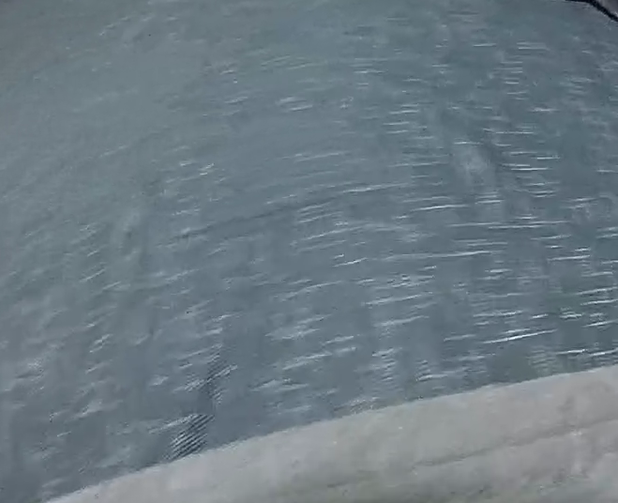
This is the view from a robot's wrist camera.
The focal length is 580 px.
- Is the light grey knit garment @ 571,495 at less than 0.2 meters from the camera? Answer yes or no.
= yes
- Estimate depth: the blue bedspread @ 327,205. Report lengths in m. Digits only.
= 0.222
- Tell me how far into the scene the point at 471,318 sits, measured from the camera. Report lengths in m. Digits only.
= 0.180
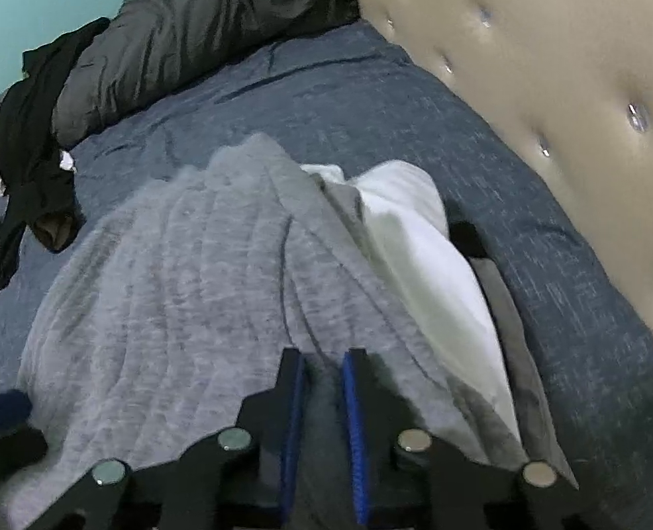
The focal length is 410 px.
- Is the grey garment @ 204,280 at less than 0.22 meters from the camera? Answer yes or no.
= yes
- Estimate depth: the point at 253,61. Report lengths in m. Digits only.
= 0.720
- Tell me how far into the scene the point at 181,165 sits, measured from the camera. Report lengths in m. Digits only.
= 0.584
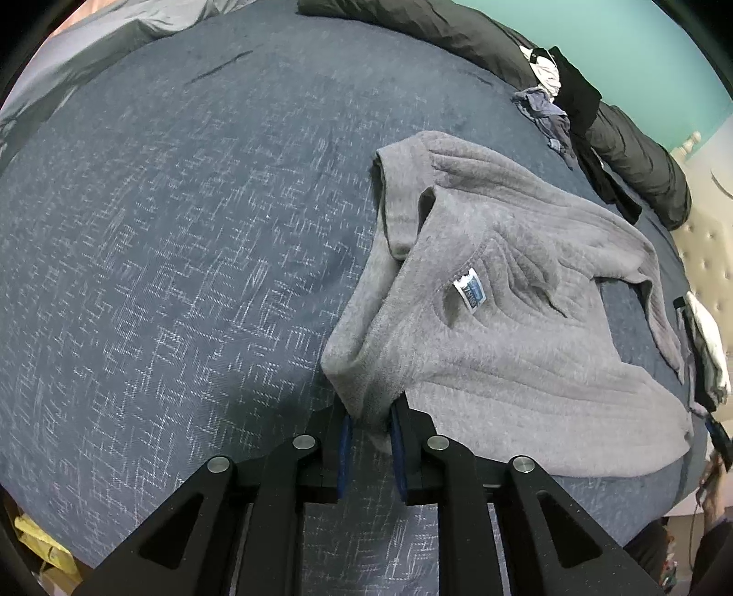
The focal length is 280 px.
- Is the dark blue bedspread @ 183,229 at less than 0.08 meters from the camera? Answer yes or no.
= no
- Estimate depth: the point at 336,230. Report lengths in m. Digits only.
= 0.205
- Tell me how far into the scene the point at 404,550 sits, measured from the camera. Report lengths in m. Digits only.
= 0.134
